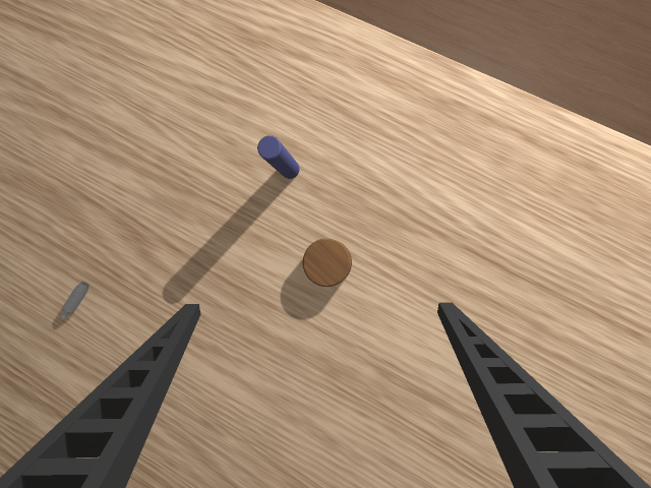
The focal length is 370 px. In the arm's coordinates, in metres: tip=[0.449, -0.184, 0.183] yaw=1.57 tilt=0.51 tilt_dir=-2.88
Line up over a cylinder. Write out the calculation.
Cylinder: pixel (327, 262)
Spot straight below the gripper: (354, 274)
Offset right in the picture ≈ -0.024 m
Offset up in the picture ≈ 0.012 m
Picture right, in the arm's axes = (cos(yaw), sin(yaw)) = (cos(1.57), sin(1.57)) = (0.001, 1.000)
Picture up, in the arm's axes = (-sin(yaw), cos(yaw)) = (-1.000, 0.001)
Move = offset right * picture right + offset up * picture up = -0.024 * (0.001, 1.000) + 0.012 * (-1.000, 0.001) = (-0.012, -0.024) m
Target = tip + move = (0.449, -0.184) + (-0.012, -0.024) = (0.437, -0.208) m
Distance to move = sqrt((-0.012)^2 + (-0.024)^2) = 0.027 m
Already lined up (within 0.02 m)? 0.027 >= 0.02, so no
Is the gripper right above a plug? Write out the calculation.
Plug: pixel (74, 299)
Spot straight below the gripper: (354, 274)
Offset right in the picture ≈ -0.293 m
Offset up in the picture ≈ -0.025 m
Picture right, in the arm's axes = (cos(yaw), sin(yaw)) = (cos(1.57), sin(1.57)) = (0.001, 1.000)
Picture up, in the arm's axes = (-sin(yaw), cos(yaw)) = (-1.000, 0.001)
Move = offset right * picture right + offset up * picture up = -0.293 * (0.001, 1.000) + (-0.025) * (-1.000, 0.001) = (0.025, -0.293) m
Target = tip + move = (0.449, -0.184) + (0.025, -0.293) = (0.474, -0.477) m
Distance to move = sqrt(0.025^2 + (-0.293)^2) = 0.294 m
Lined up (within 0.02 m)? 0.294 >= 0.02, so no
